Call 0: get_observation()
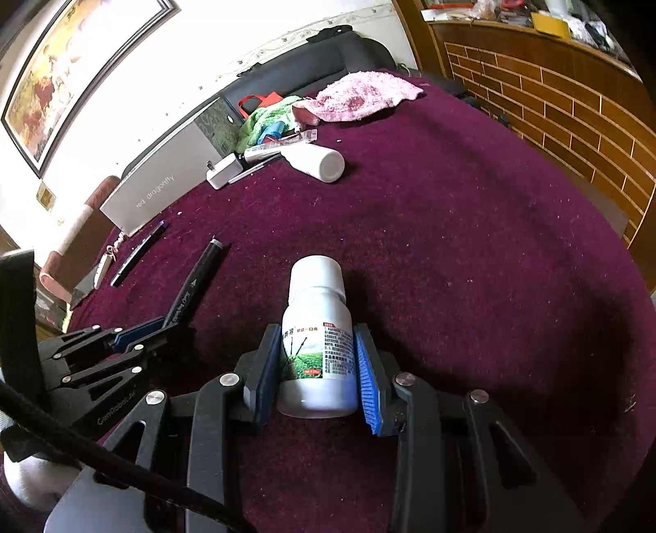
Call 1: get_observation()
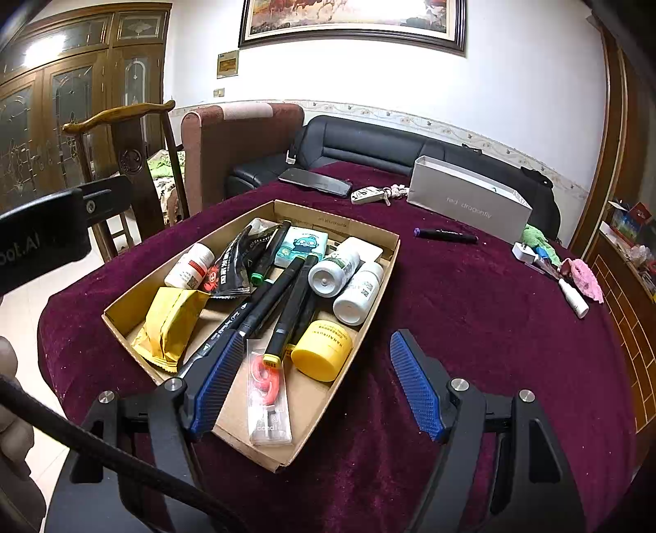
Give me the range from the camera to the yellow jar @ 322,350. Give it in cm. 17.2 cm
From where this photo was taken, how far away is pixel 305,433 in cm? 14.7 cm
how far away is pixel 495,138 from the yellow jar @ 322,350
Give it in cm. 180.1 cm
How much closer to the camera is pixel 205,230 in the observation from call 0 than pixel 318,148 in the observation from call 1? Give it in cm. 127.6 cm
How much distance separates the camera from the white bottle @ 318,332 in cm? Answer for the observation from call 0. 10.1 cm
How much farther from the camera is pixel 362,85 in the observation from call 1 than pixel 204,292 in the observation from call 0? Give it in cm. 122.2 cm
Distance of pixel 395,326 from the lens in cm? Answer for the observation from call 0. 12.0 cm
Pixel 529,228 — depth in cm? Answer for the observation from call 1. 48.8 cm
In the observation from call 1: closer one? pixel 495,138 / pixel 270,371 pixel 270,371
